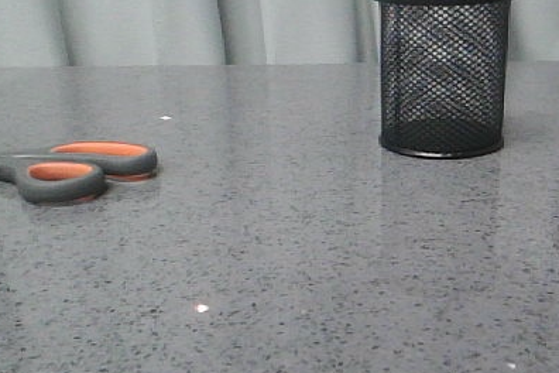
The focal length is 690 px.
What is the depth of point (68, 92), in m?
0.72
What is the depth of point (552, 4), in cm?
72.3
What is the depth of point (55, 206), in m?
0.36
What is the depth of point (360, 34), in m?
0.75
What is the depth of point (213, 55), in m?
0.70
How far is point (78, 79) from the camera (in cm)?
74.3
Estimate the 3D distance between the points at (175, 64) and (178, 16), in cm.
4.7
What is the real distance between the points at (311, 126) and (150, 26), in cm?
19.9
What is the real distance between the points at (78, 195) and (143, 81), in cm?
42.3
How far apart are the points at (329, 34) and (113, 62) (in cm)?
23.6
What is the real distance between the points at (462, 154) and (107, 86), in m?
0.48
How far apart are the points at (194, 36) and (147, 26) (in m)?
0.07
